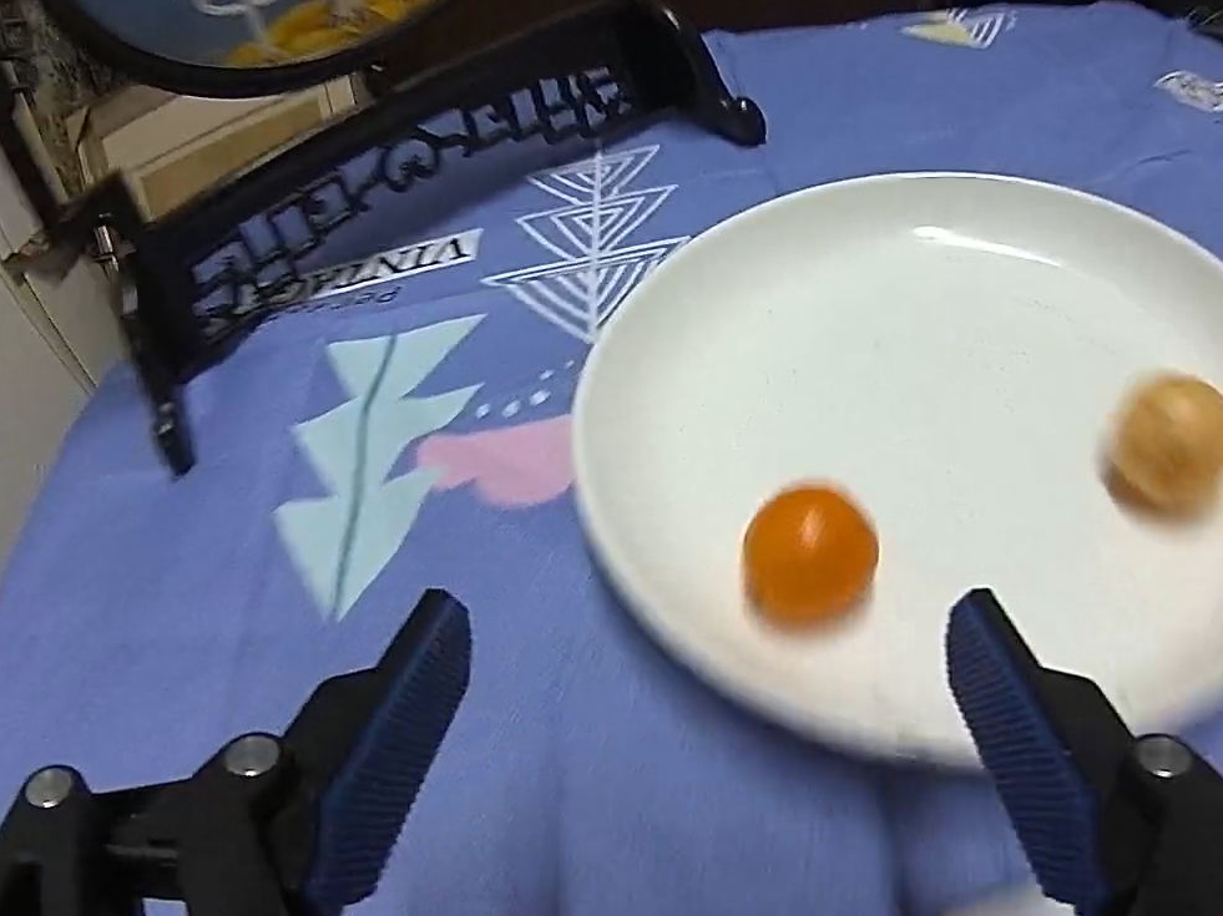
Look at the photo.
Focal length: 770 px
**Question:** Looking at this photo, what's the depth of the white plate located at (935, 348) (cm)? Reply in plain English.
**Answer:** Along the camera's viewing axis, the white plate located at (935, 348) is 28.4cm out.

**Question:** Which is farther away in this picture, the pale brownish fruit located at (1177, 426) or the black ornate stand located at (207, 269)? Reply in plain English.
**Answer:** Of the two, the pale brownish fruit located at (1177, 426) and the black ornate stand located at (207, 269), the farther is the black ornate stand.

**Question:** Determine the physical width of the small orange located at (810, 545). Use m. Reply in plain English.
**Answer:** The width of the small orange located at (810, 545) is 0.036m.

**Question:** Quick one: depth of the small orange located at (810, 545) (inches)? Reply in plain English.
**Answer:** The depth of the small orange located at (810, 545) is 7.7in.

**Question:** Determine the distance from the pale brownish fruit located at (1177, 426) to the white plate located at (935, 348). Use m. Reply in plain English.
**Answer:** From the pale brownish fruit located at (1177, 426) to the white plate located at (935, 348) it is 0.103m.

